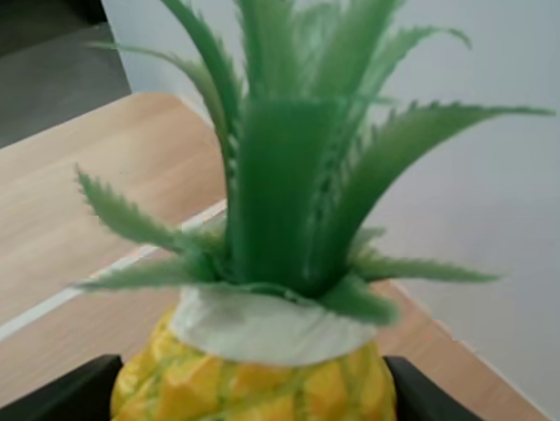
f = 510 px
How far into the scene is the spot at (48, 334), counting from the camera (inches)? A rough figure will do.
Close to 17 inches.

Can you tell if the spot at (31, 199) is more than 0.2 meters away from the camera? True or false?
true

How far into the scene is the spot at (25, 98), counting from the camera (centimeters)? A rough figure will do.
It's 194 centimeters away.

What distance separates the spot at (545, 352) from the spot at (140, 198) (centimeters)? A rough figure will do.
Around 43 centimeters, point to point.

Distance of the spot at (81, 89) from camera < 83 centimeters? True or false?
false

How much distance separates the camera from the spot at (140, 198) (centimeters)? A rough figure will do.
57 centimeters.

